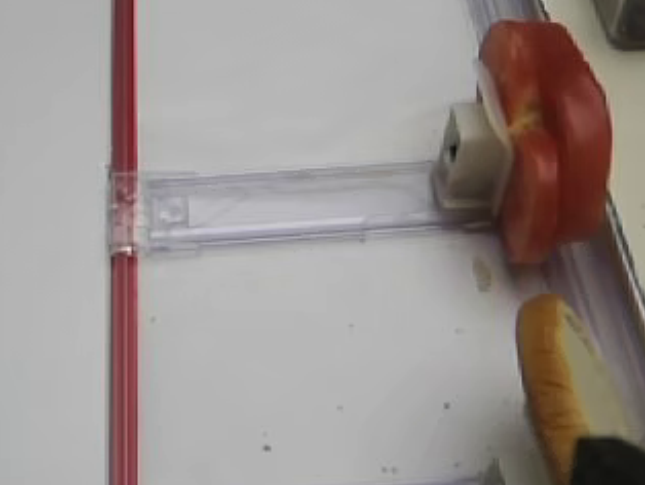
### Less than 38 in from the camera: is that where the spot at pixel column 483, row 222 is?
yes

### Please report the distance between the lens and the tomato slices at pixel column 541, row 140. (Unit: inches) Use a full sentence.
From the lens, the tomato slices at pixel column 541, row 140 is about 14.0 in away.

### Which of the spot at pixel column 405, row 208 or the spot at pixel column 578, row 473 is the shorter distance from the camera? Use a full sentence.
The spot at pixel column 405, row 208 and the spot at pixel column 578, row 473 differ in depth, and the closer of them is the spot at pixel column 578, row 473.

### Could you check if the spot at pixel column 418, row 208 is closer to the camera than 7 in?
no

